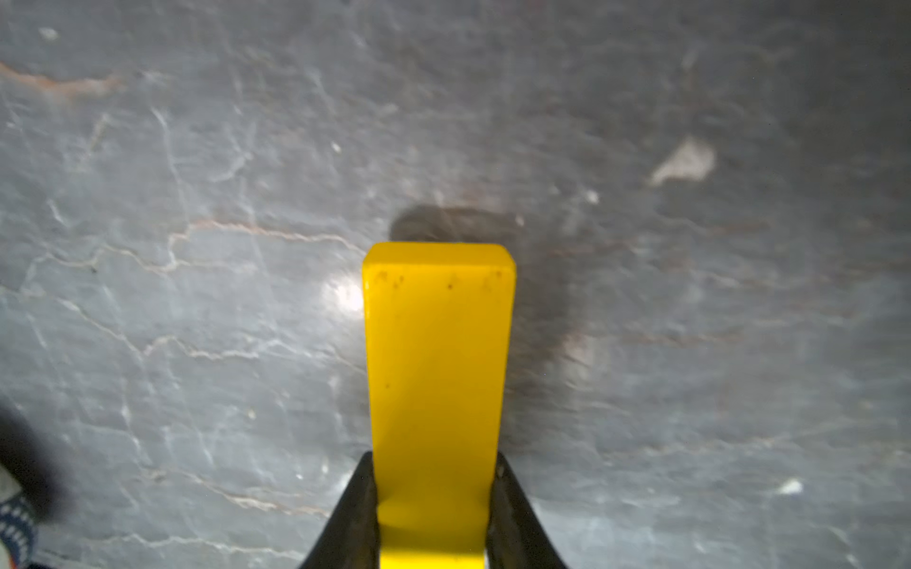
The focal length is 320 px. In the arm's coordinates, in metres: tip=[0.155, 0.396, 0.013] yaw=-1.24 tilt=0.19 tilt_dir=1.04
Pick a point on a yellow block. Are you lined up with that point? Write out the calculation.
Yellow block: pixel (438, 289)
Spot straight below the gripper: (443, 467)
Error right in the picture ≈ 0.000 m
Error up in the picture ≈ 0.058 m
Picture right, in the arm's axes = (cos(yaw), sin(yaw)) = (cos(-1.24), sin(-1.24)) = (0.325, -0.946)
Picture up, in the arm's axes = (-sin(yaw), cos(yaw)) = (0.946, 0.325)
Move = error right × picture right + error up × picture up = 0.000 × (0.325, -0.946) + 0.058 × (0.946, 0.325) = (0.055, 0.019) m
Goal = tip + move = (0.155, 0.396) + (0.055, 0.019) = (0.210, 0.415) m
Distance to move = √(0.055² + 0.019²) = 0.058 m
Lined up (within 0.02 m)? 0.058 ≥ 0.02, so no
